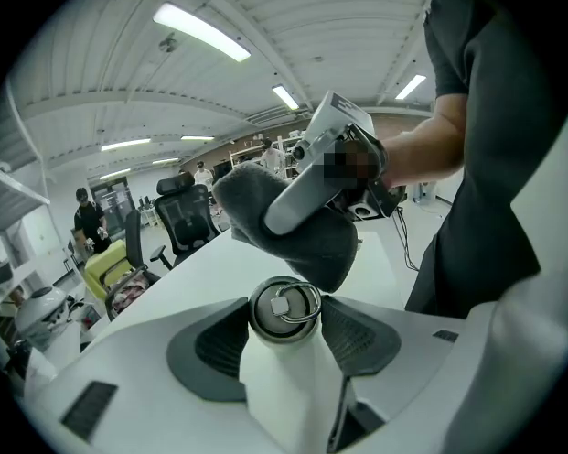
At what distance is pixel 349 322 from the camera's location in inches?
2.78

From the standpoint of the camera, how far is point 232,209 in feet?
0.312

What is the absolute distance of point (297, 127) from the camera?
12.691 ft

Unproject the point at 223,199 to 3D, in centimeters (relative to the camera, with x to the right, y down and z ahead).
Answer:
(-4.3, -1.9, 9.3)

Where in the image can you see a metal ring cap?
(285, 309)

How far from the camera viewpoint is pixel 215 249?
47.2 centimetres

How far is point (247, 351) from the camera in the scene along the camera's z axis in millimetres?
161

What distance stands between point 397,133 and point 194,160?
23.841 feet

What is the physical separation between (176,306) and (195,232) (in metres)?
1.135

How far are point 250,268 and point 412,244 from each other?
85.64 inches

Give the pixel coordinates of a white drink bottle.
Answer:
[289, 383]

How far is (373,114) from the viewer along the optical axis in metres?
3.071

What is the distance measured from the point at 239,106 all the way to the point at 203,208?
349.6 centimetres

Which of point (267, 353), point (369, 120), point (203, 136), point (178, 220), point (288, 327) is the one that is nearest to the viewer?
point (288, 327)

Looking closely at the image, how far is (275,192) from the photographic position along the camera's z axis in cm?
10.9

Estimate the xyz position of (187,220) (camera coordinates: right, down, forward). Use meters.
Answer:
(-0.912, -0.068, 1.149)

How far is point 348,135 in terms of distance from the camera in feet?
0.380

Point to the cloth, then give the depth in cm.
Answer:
(301, 230), 10.1 cm

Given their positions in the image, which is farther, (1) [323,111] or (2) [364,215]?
(2) [364,215]

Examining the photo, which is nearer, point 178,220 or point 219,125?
point 178,220
